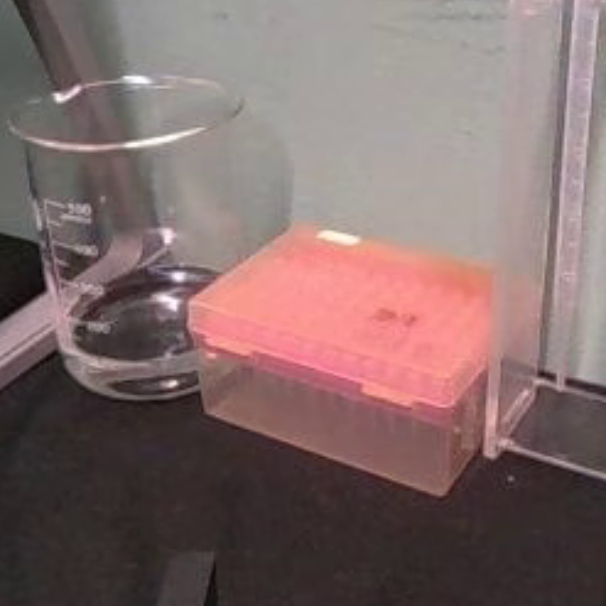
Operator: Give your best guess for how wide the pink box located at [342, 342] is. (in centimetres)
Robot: 11.6 cm.
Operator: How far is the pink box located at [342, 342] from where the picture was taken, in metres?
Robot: 0.352 m.
